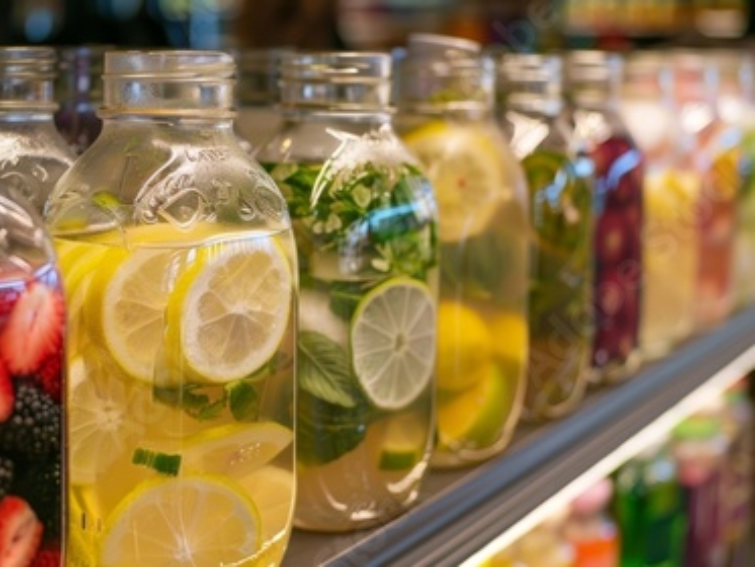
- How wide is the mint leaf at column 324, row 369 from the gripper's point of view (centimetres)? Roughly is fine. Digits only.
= 2
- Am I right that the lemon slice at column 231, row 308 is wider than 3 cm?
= Yes
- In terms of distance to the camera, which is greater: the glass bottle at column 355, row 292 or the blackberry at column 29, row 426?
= glass bottle
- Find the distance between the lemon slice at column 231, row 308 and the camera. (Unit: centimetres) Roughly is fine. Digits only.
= 82
